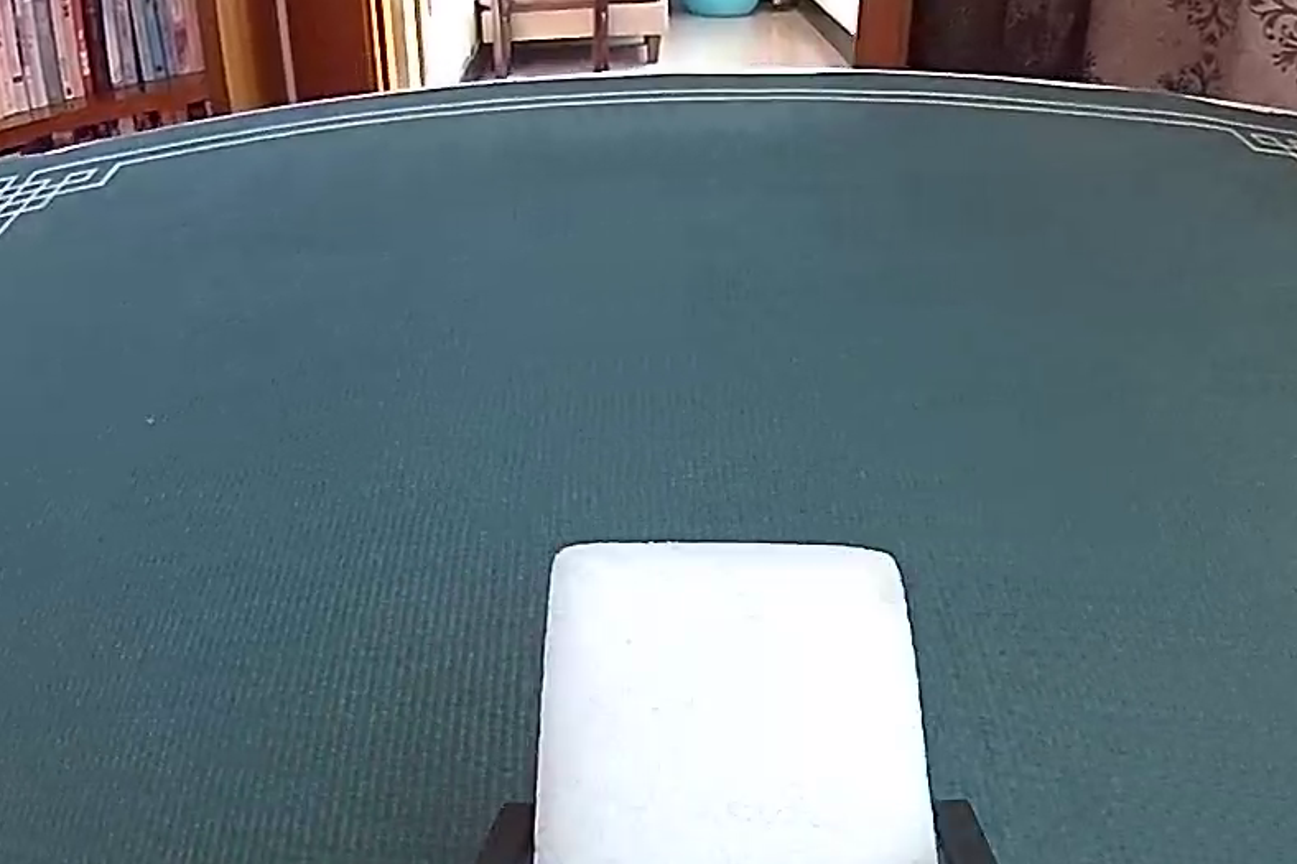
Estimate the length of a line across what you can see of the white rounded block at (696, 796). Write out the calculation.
Actual size ≈ 4.3 cm
Edge pixels: (537, 796), (929, 796)
Size in the image = 929 - 537 = 392 px
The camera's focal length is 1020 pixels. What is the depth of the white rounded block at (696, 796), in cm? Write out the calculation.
Distance from the camera = focal length · actual size / size in the image = 1020 · 4.3 / 392 = 11.2 cm
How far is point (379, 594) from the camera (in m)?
0.206
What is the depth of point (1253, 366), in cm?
28.9
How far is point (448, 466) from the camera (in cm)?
23.6
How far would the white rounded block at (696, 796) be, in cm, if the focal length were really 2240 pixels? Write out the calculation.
Distance from the camera = focal length · actual size / size in the image = 2240 · 4.3 / 392 = 24.6 cm
